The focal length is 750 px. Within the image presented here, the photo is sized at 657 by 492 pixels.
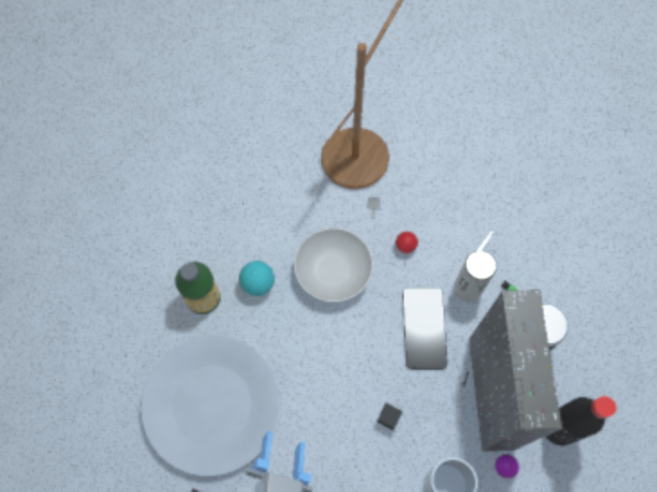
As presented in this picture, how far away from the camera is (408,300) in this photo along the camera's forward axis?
55.10 inches

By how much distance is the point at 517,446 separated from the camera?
1244 mm

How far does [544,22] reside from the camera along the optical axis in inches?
64.13

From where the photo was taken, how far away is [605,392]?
53.07 inches

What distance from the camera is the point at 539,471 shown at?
1299 millimetres

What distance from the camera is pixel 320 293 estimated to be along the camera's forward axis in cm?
139.7

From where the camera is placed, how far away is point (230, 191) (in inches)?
58.71

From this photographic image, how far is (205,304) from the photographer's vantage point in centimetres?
134.7

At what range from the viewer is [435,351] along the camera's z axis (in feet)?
4.480
